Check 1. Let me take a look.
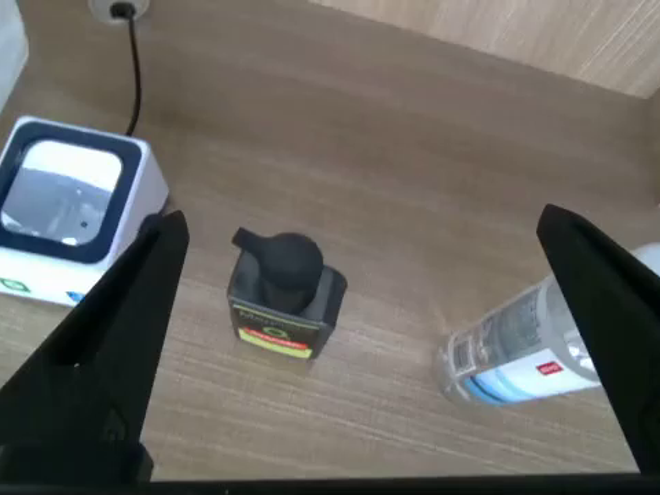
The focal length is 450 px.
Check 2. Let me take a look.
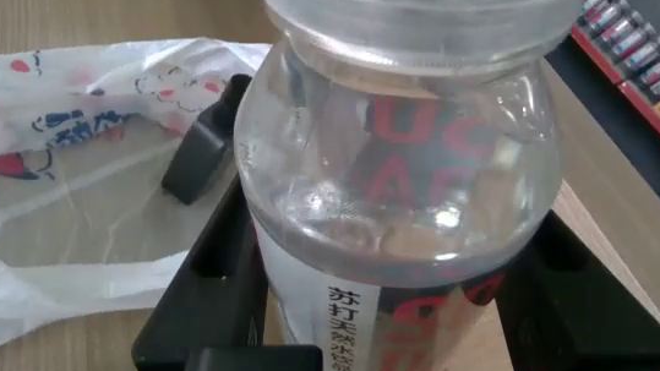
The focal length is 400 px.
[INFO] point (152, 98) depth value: 15 in.
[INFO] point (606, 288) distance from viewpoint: 3 in.
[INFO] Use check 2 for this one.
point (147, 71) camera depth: 14 in.
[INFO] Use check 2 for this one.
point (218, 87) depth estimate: 15 in.
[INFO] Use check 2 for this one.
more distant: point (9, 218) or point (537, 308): Point (9, 218).
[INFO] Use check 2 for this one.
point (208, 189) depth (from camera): 15 in.
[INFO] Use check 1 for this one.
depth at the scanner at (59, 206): 12 in.
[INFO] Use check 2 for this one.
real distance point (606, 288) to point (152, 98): 15 in.
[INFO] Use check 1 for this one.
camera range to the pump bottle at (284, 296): 9 in.
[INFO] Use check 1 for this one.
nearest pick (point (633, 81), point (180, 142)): Point (180, 142).
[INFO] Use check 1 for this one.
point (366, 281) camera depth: 15 in.
